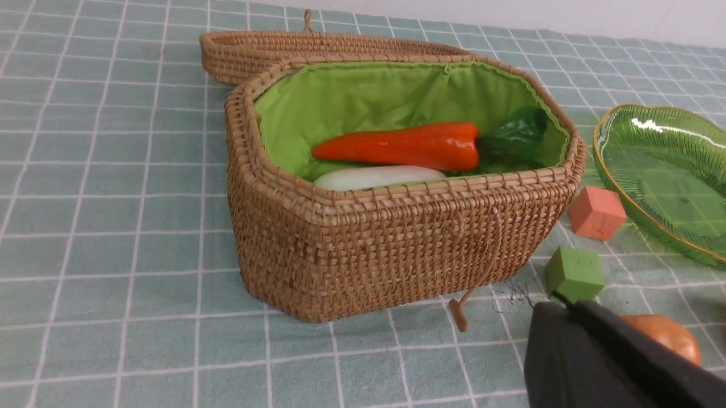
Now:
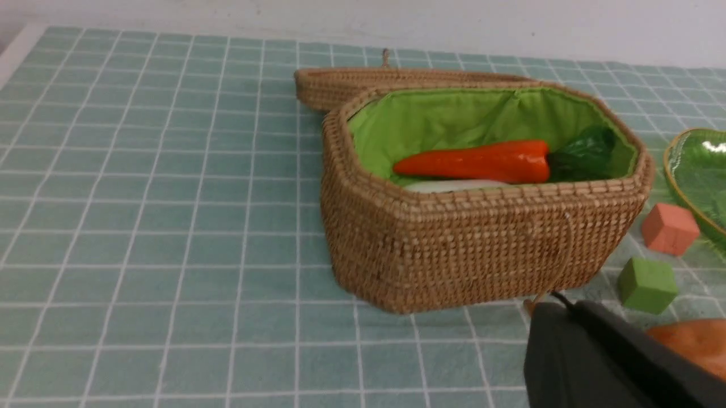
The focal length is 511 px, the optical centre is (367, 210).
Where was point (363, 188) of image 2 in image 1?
[269, 185]
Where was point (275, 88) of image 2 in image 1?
[180, 54]
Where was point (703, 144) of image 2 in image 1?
[631, 120]
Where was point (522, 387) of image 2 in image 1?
[446, 399]
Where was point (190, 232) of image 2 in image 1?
[71, 234]
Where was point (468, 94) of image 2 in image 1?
[394, 69]
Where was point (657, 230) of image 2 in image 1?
[585, 216]
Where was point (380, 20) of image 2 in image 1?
out of view
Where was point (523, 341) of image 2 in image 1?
[448, 345]
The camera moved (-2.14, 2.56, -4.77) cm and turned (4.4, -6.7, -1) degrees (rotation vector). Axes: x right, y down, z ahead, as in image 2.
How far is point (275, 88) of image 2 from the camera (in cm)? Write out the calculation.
Match in image 1: (180, 54)
Lens distortion: small
With the camera's turn undone = (180, 54) rotated by (-4.4, 6.7, 1) degrees = (250, 98)
Parallax in x = 250 - 275 = -25 px
Pixels from centre = 250 - 367 = -117 px
Depth = (focal length · move right - pixels from centre · move ahead) / parallax = (511 · (-2.14) - (-117) · (-4.77)) / (-25) = (-1093.54 - 558.09) / (-25) = -1651.63 / (-25) = 66.1 cm
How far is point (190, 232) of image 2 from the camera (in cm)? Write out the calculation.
Match in image 1: (71, 234)
Lens distortion: small
With the camera's turn undone = (71, 234) rotated by (-4.4, 6.7, 1) degrees = (144, 267)
Parallax in x = 144 - 190 = -46 px
Pixels from centre = 144 - 367 = -223 px
Depth = (focal length · move right - pixels from centre · move ahead) / parallax = (511 · (-2.14) - (-223) · (-4.77)) / (-46) = (-1093.54 - 1063.71) / (-46) = -2157.25 / (-46) = 46.9 cm
